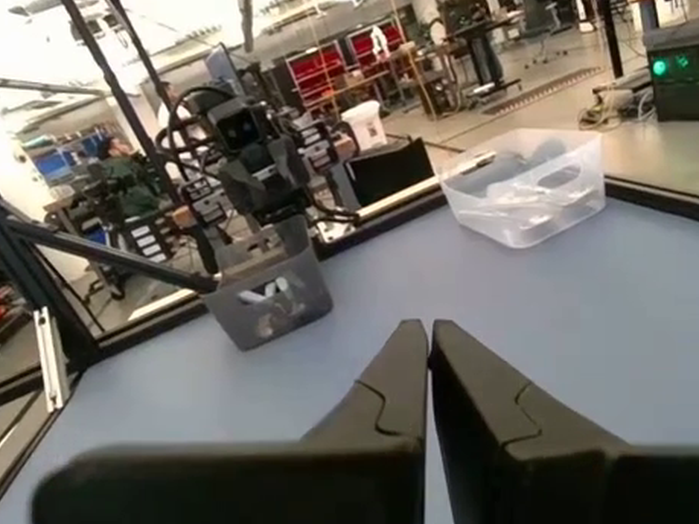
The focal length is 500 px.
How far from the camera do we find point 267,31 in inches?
170.54

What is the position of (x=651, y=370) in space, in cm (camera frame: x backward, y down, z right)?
(-30.7, 7.0, 19.5)

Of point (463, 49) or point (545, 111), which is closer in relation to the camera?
point (545, 111)

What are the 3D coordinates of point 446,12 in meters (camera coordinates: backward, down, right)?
(-4.611, -2.344, 0.921)

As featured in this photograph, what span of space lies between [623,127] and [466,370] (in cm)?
394.6

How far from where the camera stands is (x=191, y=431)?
1.566ft

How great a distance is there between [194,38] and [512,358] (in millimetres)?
4498

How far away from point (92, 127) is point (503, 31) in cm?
382.2

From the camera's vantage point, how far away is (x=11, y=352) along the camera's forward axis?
361.6 cm

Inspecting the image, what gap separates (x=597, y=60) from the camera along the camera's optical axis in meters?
4.581

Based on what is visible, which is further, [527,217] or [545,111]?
[545,111]

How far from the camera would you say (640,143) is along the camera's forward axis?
2.964m

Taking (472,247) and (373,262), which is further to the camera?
(373,262)

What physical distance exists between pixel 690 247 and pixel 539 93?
4.813m

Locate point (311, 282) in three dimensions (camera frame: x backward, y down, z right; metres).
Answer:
(-0.560, 0.023, -0.041)

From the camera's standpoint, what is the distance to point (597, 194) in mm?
520

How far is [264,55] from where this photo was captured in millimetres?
4378

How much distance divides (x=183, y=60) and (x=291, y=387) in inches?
171.10

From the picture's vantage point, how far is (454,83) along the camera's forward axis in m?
4.765

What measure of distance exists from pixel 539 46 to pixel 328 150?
5127 millimetres

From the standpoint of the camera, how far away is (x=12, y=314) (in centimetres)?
408.0

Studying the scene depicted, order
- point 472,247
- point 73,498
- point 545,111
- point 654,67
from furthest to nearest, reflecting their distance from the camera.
point 545,111 → point 654,67 → point 472,247 → point 73,498

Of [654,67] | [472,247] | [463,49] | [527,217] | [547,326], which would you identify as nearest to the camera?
[547,326]
